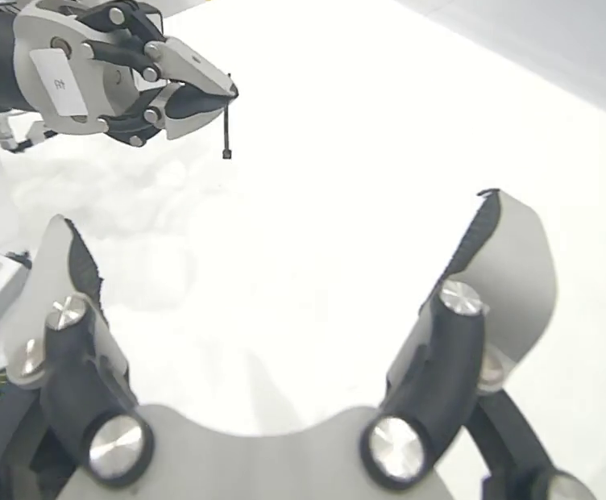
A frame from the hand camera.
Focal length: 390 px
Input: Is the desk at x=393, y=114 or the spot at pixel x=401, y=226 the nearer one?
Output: the spot at pixel x=401, y=226
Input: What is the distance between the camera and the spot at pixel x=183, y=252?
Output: 33.9 centimeters
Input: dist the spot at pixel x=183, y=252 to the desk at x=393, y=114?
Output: 28.2 centimeters
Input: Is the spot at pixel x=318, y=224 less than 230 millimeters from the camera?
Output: no
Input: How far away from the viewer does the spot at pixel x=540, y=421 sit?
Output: 28.6 centimeters
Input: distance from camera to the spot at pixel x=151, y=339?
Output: 30.4 centimeters
